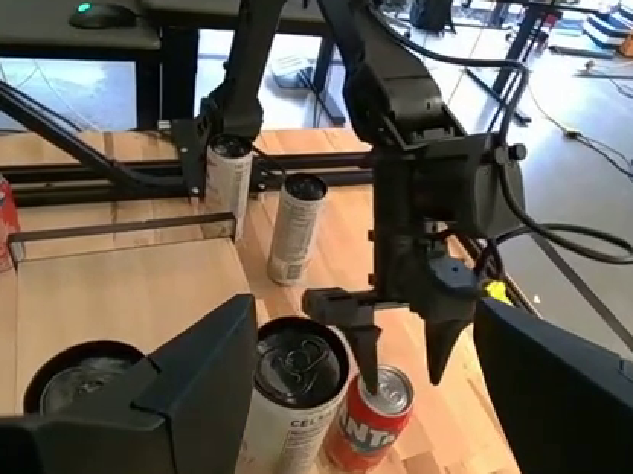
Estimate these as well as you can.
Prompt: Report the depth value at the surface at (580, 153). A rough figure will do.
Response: It's about 318 centimetres away.

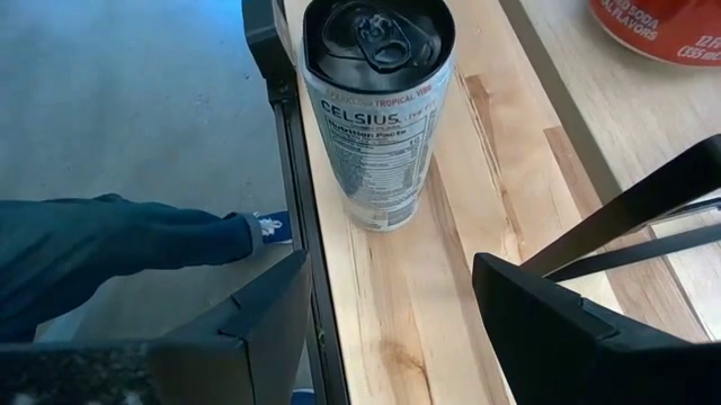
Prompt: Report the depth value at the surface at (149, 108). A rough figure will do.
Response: It's about 139 centimetres away.

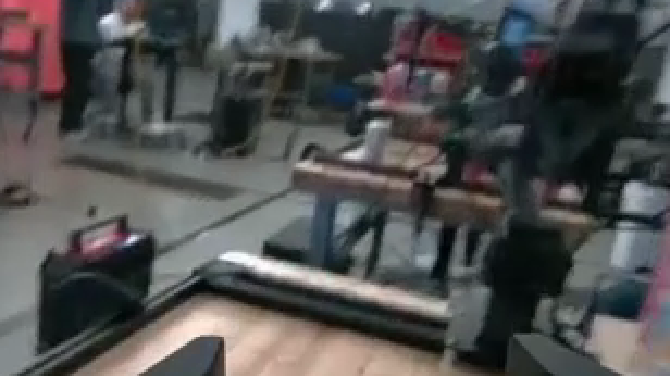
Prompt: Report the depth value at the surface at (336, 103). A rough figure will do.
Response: It's about 542 centimetres away.

